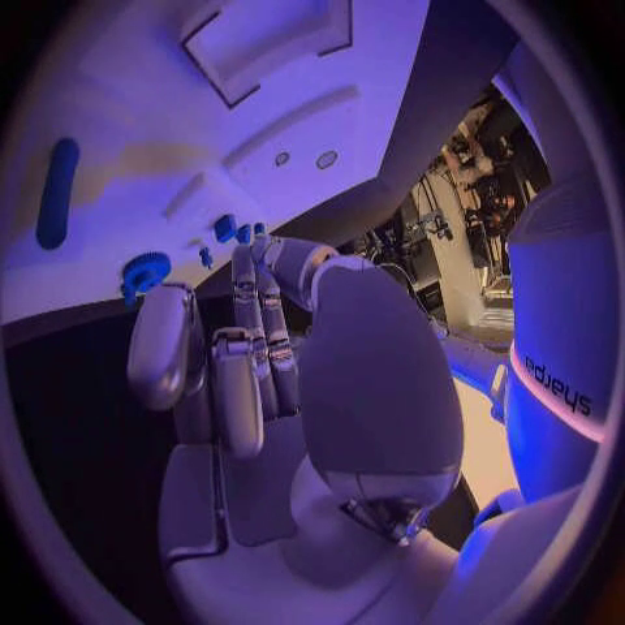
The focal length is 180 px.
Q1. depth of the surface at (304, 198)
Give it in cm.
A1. about 21.8 centimeters

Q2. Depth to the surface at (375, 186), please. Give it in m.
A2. about 0.278 meters

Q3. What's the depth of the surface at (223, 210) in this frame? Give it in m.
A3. about 0.156 meters

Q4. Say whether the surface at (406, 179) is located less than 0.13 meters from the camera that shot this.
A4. no

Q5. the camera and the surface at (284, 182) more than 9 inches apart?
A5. no

